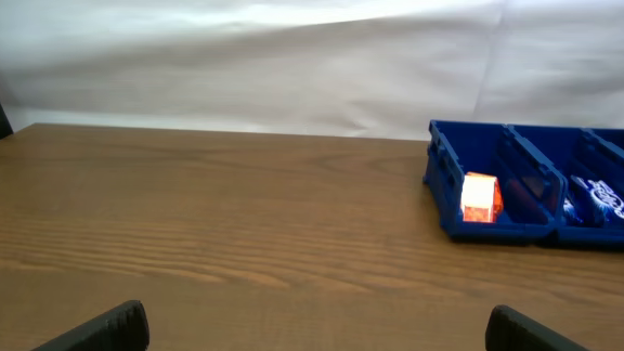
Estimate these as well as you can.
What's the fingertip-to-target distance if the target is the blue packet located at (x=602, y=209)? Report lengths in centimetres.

About 40.0cm.

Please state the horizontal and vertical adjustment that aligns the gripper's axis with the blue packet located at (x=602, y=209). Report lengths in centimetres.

28.5cm to the right, 9.8cm down.

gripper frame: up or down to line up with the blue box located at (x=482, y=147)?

Down.

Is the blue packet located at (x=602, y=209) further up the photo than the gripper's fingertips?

Yes.

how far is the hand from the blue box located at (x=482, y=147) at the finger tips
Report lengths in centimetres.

Approximately 44.8cm.

